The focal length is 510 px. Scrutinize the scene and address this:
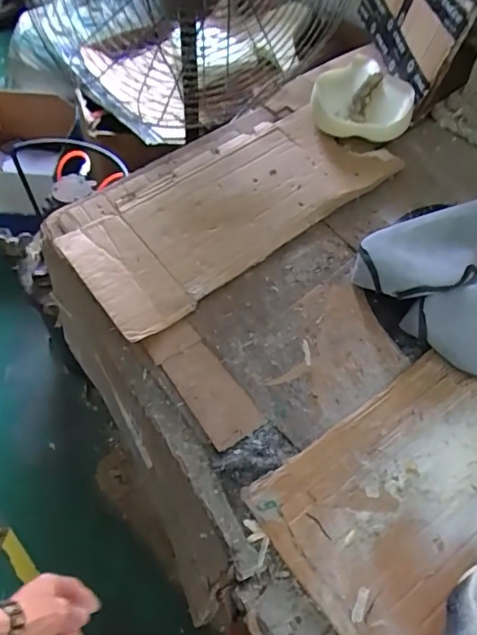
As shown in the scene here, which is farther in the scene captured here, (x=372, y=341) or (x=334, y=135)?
(x=334, y=135)

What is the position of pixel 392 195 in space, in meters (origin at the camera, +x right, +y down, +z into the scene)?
(0.289, -0.229, 0.951)

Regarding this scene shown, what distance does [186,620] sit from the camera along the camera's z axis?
122.0 cm

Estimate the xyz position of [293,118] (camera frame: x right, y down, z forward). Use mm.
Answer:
(113, -406, 1039)

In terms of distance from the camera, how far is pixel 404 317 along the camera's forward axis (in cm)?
78.7

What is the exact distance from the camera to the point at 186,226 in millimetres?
875

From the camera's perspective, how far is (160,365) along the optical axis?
29.84 inches

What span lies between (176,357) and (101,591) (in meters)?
0.818

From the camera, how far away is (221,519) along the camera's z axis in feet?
2.235

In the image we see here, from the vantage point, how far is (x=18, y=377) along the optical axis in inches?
60.00

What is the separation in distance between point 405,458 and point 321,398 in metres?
0.138

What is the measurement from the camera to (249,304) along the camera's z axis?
81.6 centimetres

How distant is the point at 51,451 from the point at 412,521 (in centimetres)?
109.1

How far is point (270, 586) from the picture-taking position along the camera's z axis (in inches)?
25.07

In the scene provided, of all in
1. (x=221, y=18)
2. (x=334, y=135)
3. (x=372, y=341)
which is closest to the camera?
(x=372, y=341)

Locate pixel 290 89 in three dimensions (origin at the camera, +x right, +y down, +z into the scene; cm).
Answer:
(11.2, -49.4, 110.5)

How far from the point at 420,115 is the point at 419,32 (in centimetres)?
16.0

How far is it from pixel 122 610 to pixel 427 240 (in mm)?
1092

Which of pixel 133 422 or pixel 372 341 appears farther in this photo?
pixel 133 422

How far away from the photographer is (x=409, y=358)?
0.786 metres

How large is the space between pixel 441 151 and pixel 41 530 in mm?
1313

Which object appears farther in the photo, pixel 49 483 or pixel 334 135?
pixel 49 483

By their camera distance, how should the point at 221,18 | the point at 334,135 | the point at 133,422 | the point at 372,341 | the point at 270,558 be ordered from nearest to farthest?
the point at 270,558 → the point at 372,341 → the point at 133,422 → the point at 334,135 → the point at 221,18
